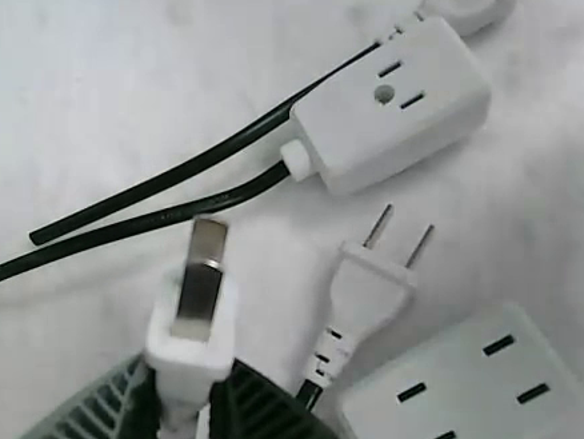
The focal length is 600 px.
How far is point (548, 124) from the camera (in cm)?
16.7
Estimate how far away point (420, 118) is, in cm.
15.8
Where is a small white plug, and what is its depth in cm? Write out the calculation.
Position in the image: (371, 291)
Opposite edges: (331, 288), (401, 310)
Apparent size = sqrt((401 - 331)^2 + (310 - 288)^2) = 73 px
Real size ≈ 1.9 cm
Distance from the camera = focal length * real size / apparent size = 600 * 1.9 / 73 = 15.6 cm
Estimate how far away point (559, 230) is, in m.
0.157
